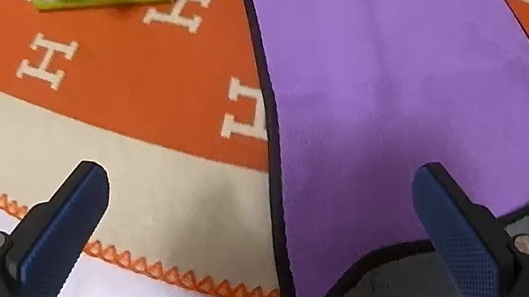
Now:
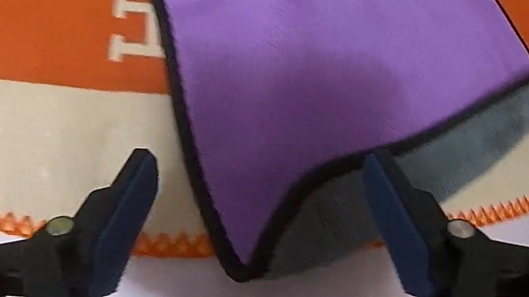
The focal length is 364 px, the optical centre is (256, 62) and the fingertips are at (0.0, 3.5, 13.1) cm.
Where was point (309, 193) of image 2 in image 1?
[369, 269]
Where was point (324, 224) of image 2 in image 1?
out of view
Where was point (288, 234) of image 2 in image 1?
out of view
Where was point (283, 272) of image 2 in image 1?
out of view
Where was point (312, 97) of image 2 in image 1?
[386, 189]
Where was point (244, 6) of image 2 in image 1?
[341, 102]
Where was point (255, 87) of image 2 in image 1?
[339, 174]
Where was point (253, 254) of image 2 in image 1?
out of view
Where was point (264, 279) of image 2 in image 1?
out of view
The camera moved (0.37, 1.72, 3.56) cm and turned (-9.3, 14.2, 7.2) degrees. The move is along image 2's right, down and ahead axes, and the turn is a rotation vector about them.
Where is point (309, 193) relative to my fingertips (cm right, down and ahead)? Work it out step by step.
Same point in image 1: (369, 269)
Lens distortion: too large to triangulate
Depth ≈ 13.8 cm
Right of the camera ≈ 2.1 cm
Down from the camera ≈ 5.2 cm
Offset = (right, down, depth) - fingertips = (2.1, 5.2, 13.8) - (0.0, 3.5, 13.1) = (2.1, 1.7, 0.7) cm
Between the fingers? no
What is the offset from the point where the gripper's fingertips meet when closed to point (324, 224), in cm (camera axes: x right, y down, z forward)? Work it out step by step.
Same point in image 1: out of view, so can't triangulate
Depth ≈ 13.7 cm
Right of the camera ≈ 2.8 cm
Down from the camera ≈ 6.7 cm
Offset = (right, down, depth) - fingertips = (2.8, 6.7, 13.7) - (0.0, 3.5, 13.1) = (2.8, 3.2, 0.6) cm
Between the fingers? no
